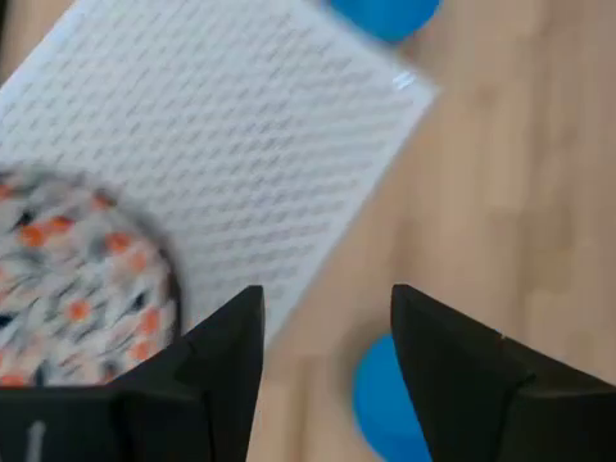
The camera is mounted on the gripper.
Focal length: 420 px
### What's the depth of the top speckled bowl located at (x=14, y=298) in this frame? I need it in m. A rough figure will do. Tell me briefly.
Approximately 0.20 m.

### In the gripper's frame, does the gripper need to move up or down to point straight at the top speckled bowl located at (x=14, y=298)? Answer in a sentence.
Move the gripper down.

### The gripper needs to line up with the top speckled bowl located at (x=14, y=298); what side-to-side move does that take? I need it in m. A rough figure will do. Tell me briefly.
Best guess: 0.14 m to the left.

